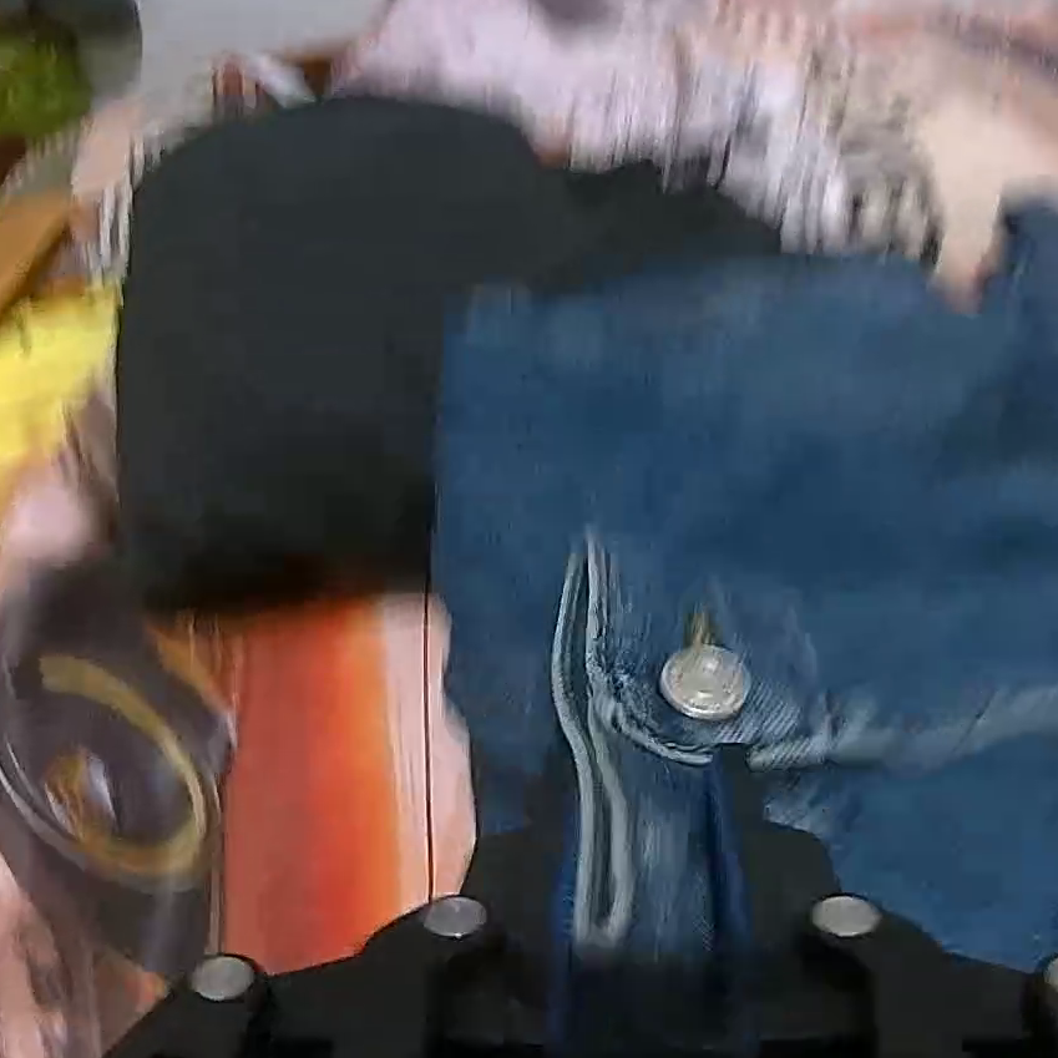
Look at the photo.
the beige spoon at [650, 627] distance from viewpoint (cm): not found
